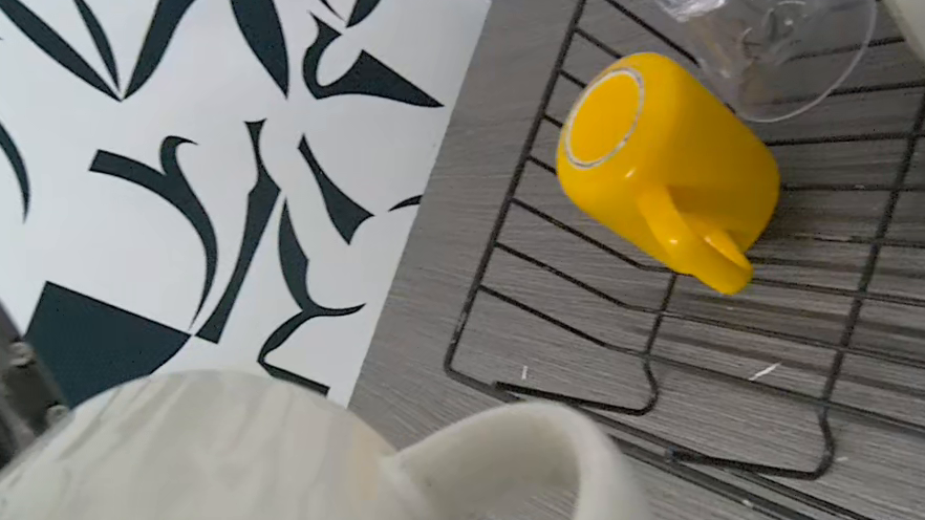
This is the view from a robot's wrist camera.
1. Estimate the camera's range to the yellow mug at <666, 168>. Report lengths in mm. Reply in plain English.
Relative to the camera, the yellow mug at <666, 168> sits at a depth of 327 mm.
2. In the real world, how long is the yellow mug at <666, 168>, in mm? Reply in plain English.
Tip to tip, the yellow mug at <666, 168> measures about 113 mm.
